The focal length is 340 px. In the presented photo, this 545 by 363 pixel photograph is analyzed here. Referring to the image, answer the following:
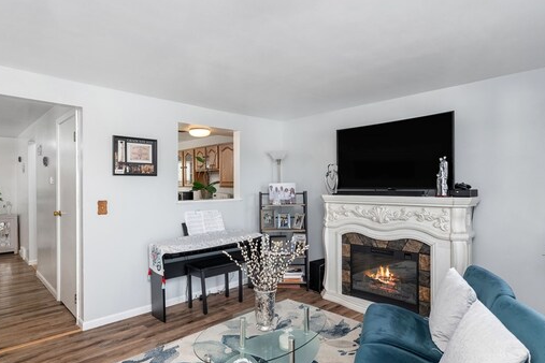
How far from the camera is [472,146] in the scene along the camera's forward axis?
3455mm

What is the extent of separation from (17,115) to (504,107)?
597 cm

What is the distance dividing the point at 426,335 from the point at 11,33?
3362 mm

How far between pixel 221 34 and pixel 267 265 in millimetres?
1577

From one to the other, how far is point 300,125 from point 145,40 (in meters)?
3.10

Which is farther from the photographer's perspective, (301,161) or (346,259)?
(301,161)

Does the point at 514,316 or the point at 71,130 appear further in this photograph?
the point at 71,130

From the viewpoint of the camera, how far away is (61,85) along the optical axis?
121 inches

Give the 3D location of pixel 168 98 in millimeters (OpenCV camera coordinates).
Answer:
(-1202, -957, 3834)

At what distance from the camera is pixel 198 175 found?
24.6ft

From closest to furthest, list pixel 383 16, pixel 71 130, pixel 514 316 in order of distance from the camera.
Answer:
1. pixel 514 316
2. pixel 383 16
3. pixel 71 130

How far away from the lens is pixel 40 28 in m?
2.08

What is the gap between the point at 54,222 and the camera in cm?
408

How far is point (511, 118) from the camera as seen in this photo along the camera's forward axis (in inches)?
127

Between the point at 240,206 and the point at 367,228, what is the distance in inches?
70.4

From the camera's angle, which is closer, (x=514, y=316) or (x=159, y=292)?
(x=514, y=316)

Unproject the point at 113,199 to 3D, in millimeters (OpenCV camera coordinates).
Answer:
(-1674, 186, 3482)

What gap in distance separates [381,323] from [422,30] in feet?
6.39

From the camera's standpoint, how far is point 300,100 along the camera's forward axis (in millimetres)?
4035

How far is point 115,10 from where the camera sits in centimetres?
188

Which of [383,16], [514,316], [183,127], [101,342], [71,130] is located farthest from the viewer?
[183,127]

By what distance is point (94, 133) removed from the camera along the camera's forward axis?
3336 mm

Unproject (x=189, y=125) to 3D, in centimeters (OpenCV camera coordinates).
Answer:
(-107, -73, 430)
